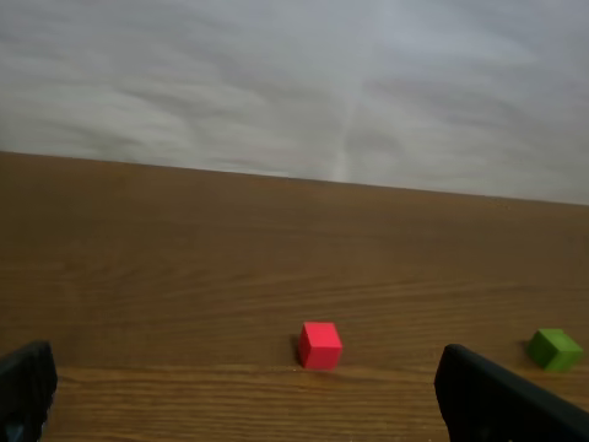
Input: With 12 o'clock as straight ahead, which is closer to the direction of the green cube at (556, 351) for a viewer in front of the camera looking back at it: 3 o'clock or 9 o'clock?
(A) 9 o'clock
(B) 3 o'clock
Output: A
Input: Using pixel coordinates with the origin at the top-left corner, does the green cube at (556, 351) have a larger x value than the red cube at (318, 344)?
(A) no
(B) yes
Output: B
